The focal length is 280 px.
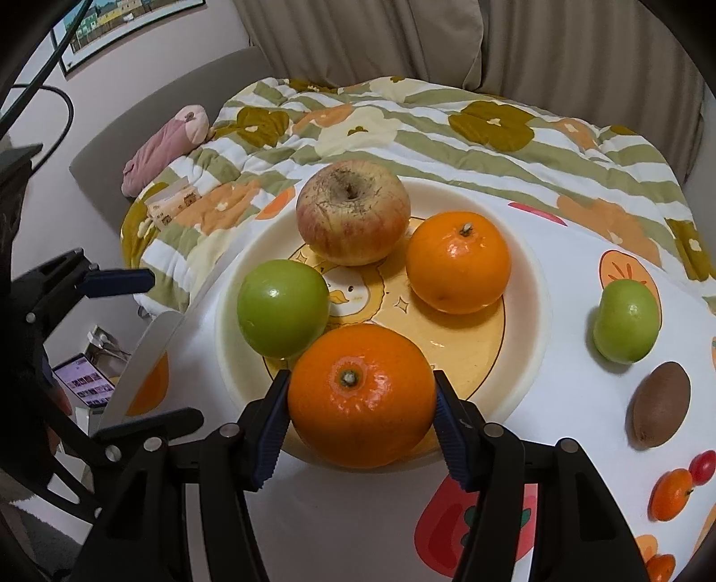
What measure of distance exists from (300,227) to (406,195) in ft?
0.225

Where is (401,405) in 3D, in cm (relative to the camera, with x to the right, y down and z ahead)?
(1.5, 3.4, 9.0)

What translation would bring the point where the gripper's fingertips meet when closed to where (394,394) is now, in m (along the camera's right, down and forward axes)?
(0.012, -0.006, -0.038)

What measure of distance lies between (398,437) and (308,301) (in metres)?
0.080

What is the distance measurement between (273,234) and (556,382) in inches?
8.65

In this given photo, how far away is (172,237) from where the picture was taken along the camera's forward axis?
1.873ft

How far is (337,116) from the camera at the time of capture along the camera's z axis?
0.735 m

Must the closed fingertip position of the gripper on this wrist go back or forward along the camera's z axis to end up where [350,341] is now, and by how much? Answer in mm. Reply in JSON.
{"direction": "back", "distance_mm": 26}

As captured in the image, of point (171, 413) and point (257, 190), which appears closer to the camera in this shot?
point (171, 413)

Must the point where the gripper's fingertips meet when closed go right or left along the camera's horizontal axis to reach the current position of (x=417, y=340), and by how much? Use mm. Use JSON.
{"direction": "right", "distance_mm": 34}

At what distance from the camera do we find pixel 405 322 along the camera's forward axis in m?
0.165

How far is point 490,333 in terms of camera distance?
0.488 ft

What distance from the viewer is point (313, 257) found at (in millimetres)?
206

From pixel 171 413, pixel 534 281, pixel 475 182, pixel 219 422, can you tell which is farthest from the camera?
pixel 475 182

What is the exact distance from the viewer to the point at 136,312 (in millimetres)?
978

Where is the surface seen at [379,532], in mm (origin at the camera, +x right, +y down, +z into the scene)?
(12, 120, 110)

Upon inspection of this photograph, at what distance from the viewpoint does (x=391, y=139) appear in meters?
0.598

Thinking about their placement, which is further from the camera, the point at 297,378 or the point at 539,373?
the point at 539,373

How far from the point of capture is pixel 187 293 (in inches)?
21.86

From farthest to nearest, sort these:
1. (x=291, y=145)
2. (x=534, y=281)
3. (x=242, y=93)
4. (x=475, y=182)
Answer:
(x=242, y=93)
(x=291, y=145)
(x=475, y=182)
(x=534, y=281)

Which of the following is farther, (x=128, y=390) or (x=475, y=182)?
(x=475, y=182)

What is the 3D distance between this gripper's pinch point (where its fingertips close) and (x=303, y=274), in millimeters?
63

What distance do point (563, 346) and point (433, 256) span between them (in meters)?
0.108

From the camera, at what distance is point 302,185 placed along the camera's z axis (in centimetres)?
27.8

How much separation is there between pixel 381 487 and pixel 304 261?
0.163 m

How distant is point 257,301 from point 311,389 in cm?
6.2

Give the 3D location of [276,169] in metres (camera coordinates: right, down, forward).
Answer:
(-0.227, -0.385, 0.678)
